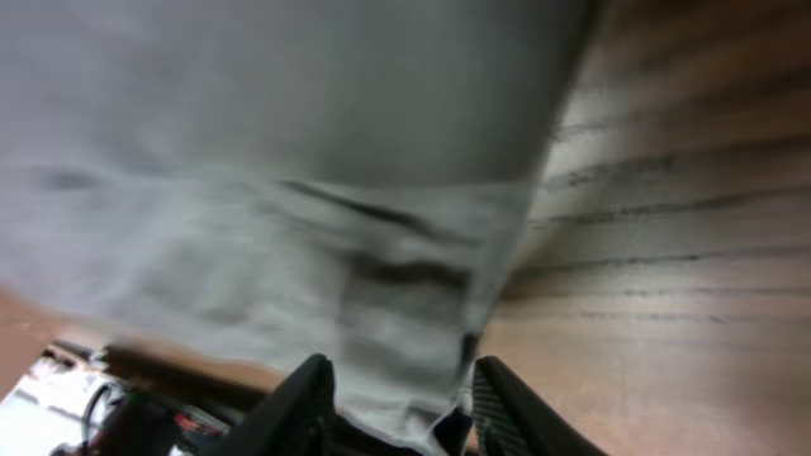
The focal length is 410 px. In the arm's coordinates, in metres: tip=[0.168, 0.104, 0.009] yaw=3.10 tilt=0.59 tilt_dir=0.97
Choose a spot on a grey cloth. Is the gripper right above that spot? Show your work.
Grey cloth: pixel (269, 152)
Where the gripper would land: (429, 298)
Offset right in the image ≈ -0.038 m
Offset up in the image ≈ 0.038 m
Image right, in the arm's axes = (cos(yaw), sin(yaw)) = (cos(3.10), sin(3.10)) = (-0.999, 0.042)
Image up, in the arm's axes = (-sin(yaw), cos(yaw)) = (-0.042, -0.999)
Move = offset right × image right + offset up × image up = -0.038 × (-0.999, 0.042) + 0.038 × (-0.042, -0.999) = (0.036, -0.040) m
New position = tip + move = (0.168, 0.104) + (0.036, -0.040) = (0.204, 0.064) m
Length of the move = √(0.036² + (-0.040)²) = 0.054 m
Lined up (within 0.02 m)? 0.054 ≥ 0.02, so no
